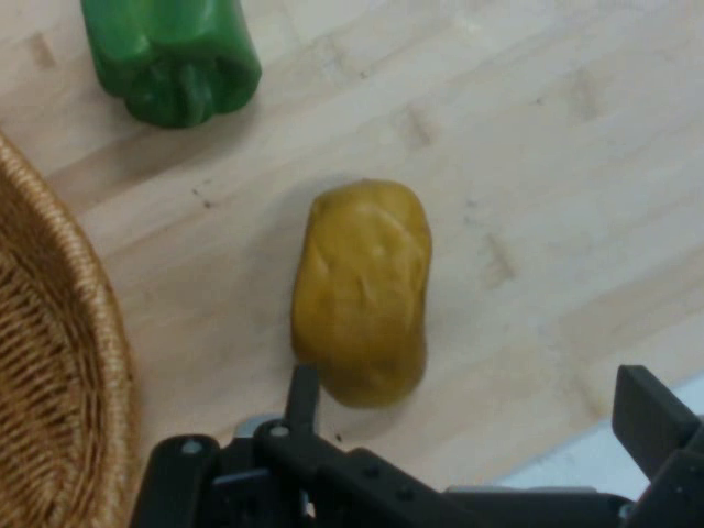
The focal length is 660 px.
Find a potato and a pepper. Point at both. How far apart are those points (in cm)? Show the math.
Potato: pixel (362, 290), depth: about 25.0 cm
Pepper: pixel (172, 56), depth: about 26.1 cm
Difference across the image: about 11.7 cm
Depth difference = 26.1 - 25.0 = 1.1 cm
Total distance = sqrt(difference across the image^2 + depth difference^2) = sqrt(11.7^2 + 1.1^2) = 11.8 cm
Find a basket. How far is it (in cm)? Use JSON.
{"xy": [55, 375], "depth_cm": 29.8}
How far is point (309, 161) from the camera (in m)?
0.310
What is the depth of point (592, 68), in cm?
30.8
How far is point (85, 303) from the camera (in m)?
0.247
